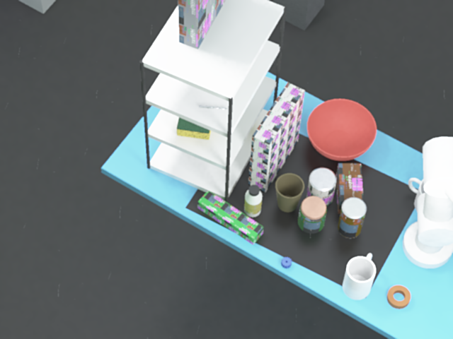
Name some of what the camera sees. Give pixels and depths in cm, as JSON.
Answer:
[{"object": "cup", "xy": [289, 191], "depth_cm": 340.6}, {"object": "mug", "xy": [359, 277], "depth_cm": 329.2}]

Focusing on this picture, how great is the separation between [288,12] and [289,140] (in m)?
1.408

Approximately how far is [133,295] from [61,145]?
0.667 metres

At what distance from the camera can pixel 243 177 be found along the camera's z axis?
3.451 m

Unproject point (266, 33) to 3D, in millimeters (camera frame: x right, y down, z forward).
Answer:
(101, -345, 3070)

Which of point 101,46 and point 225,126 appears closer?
point 225,126

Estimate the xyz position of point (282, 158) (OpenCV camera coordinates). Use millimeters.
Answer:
(159, -31, 3433)

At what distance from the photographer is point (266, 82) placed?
3.397m

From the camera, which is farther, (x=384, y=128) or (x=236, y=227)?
(x=384, y=128)

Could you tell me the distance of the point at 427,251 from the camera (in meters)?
3.291

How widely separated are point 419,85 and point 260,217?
57.85 inches

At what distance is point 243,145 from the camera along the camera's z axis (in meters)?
3.485

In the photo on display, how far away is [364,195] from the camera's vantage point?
3.429m

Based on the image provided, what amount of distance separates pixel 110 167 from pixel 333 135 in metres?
0.652

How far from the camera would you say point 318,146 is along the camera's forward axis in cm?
348.4

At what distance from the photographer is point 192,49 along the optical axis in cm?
303.9

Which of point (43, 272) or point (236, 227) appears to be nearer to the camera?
point (236, 227)

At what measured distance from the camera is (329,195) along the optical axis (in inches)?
131.81
